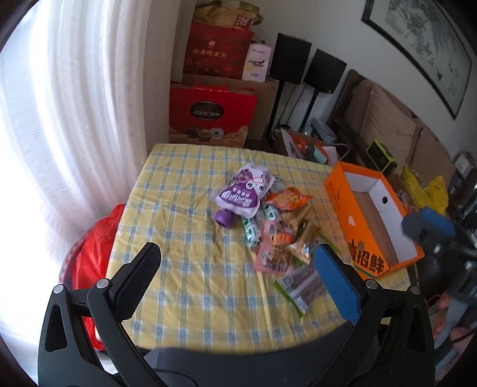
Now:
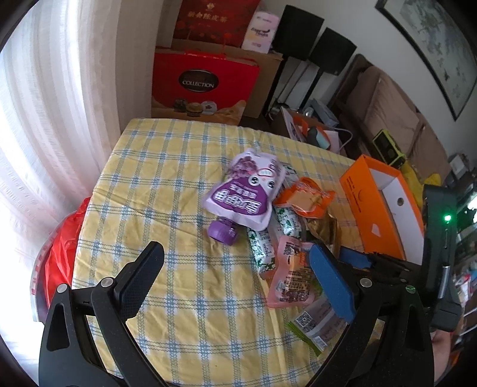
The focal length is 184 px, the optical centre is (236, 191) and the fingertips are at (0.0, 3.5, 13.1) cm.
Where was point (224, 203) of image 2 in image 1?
[227, 199]
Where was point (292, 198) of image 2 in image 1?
[275, 198]
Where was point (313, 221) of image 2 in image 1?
[287, 212]
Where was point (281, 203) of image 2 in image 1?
[267, 201]
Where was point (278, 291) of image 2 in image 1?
[264, 259]
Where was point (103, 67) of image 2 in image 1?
[135, 105]
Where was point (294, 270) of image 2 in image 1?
[276, 244]
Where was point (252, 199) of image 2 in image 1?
[246, 198]
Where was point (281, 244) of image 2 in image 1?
[267, 226]
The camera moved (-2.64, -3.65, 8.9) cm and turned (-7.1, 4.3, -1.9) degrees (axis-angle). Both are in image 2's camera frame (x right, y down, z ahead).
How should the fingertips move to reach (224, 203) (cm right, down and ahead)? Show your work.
In image 1: (227, 199)
Lens distortion: small
Without the rotation = (227, 199) rotated by (7.1, -4.3, 1.9) degrees = (213, 176)
Shift in y = 176 - 203 = -27 px
Pixels from centre = 176 - 191 = -15 px
Depth = (focal length * move down - pixels from centre * move ahead) / shift = (184 * (-3.65) - (-15) * 8.9) / (-27) = (-671.6 - (-133.5)) / (-27) = -538.1 / (-27) = 19.9 cm
Right of the camera = (x - centre x) * depth / focal length = (224 - 236) * 19.9 / 184 = -1.3 cm
Down from the camera = (y - centre y) * depth / focal length = (203 - 191) * 19.9 / 184 = 1.3 cm
Offset = (right, down, depth) - fingertips = (-1.3, 1.3, 19.9) - (0.0, 3.5, 13.1) = (-1.3, -2.2, 6.8) cm
Would the fingertips close on that exact spot? no
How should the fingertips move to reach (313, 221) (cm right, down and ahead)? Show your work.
In image 1: (287, 212)
Lens distortion: too large to triangulate
Estimated depth: about 18.9 cm
Right of the camera: about 8.4 cm
Down from the camera: about 3.3 cm
Offset = (right, down, depth) - fingertips = (8.4, 3.3, 18.9) - (0.0, 3.5, 13.1) = (8.4, -0.2, 5.8) cm
Would the fingertips close on that exact spot? no
